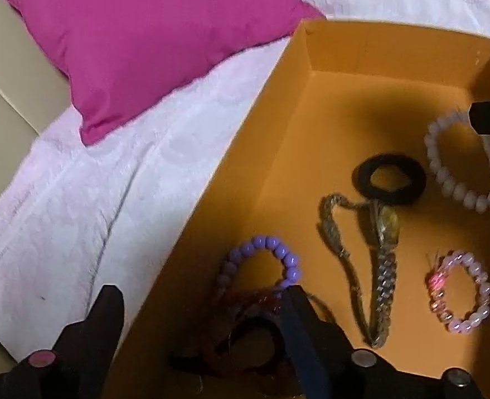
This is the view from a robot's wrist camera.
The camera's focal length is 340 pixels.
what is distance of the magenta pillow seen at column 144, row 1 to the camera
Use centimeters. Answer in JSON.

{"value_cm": 33.7}

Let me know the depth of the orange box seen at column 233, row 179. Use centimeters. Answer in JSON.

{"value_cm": 21.2}

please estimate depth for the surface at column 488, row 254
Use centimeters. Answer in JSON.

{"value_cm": 17.5}

